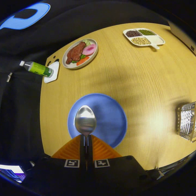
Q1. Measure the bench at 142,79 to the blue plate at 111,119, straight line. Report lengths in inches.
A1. approximately 6.7 in

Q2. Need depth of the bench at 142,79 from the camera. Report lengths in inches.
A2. approximately 9.7 in

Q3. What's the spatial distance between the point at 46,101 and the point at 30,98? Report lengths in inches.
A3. approximately 16.6 in

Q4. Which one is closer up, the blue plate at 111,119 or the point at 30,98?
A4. the blue plate at 111,119

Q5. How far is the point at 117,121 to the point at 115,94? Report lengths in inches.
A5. approximately 3.7 in

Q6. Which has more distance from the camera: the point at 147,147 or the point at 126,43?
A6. the point at 126,43

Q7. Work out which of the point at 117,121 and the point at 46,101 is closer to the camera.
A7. the point at 117,121

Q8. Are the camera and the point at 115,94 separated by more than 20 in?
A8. nope

